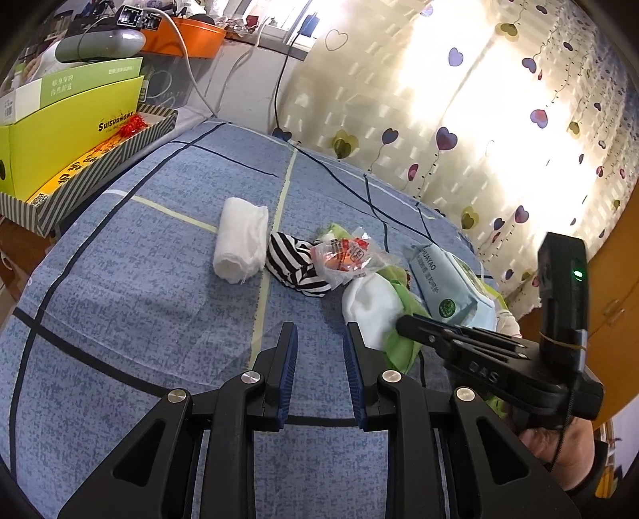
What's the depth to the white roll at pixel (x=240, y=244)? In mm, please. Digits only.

190

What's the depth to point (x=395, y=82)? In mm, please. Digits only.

394

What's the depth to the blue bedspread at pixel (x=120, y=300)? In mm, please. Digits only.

127

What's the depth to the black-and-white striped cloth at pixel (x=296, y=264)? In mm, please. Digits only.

205

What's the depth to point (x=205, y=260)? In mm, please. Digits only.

190

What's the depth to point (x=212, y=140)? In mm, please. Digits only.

335

